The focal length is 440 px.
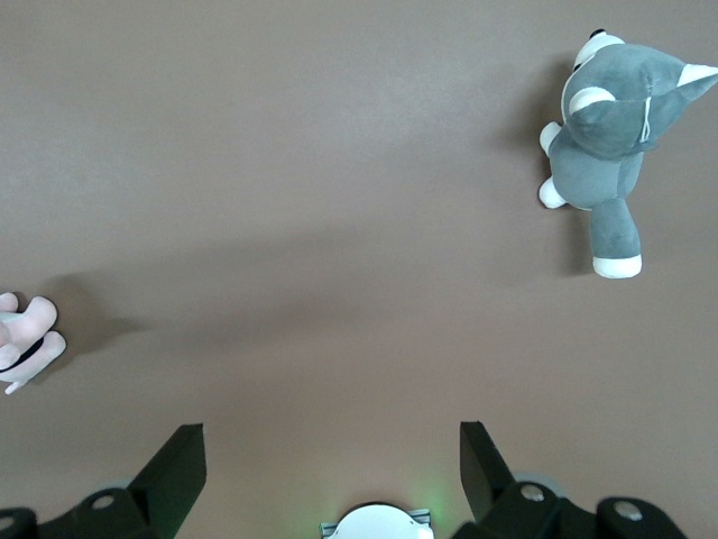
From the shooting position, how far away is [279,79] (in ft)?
1.822

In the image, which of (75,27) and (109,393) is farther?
(109,393)

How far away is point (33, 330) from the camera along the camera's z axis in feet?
1.897

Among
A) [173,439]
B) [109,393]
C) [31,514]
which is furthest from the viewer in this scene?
[109,393]

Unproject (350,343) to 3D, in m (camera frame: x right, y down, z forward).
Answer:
(-0.017, 0.106, 0.641)

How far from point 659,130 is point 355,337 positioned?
444 mm

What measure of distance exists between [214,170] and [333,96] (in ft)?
0.611

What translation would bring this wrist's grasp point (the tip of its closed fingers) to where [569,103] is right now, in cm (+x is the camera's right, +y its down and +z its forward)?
(22.9, -23.6, 28.9)

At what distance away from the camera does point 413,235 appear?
60.5 cm

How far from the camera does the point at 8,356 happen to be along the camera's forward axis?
0.512m

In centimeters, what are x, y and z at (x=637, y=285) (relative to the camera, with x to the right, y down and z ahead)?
(40.0, 2.1, 62.4)

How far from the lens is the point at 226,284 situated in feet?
2.032

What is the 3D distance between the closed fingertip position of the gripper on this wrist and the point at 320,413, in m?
0.532

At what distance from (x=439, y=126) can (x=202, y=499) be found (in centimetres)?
68.4

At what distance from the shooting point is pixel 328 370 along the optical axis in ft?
2.137

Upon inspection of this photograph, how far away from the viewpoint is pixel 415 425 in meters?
0.674

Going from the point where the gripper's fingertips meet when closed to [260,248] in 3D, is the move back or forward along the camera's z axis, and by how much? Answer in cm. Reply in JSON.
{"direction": "forward", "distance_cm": 44.4}

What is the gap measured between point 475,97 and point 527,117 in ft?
0.247

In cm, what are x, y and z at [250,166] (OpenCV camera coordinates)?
(-14.9, -14.0, 58.1)

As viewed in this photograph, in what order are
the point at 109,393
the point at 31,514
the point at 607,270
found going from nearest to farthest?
the point at 31,514 < the point at 607,270 < the point at 109,393

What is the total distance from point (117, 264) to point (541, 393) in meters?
0.655

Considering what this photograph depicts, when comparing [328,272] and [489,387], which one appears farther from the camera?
[489,387]

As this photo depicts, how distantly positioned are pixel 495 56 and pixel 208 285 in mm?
494

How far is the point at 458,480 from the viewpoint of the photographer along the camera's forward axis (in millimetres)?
698

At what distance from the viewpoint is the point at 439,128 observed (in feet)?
1.875

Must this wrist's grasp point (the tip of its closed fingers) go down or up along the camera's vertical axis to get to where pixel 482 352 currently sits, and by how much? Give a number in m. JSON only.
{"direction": "down", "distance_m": 0.061}
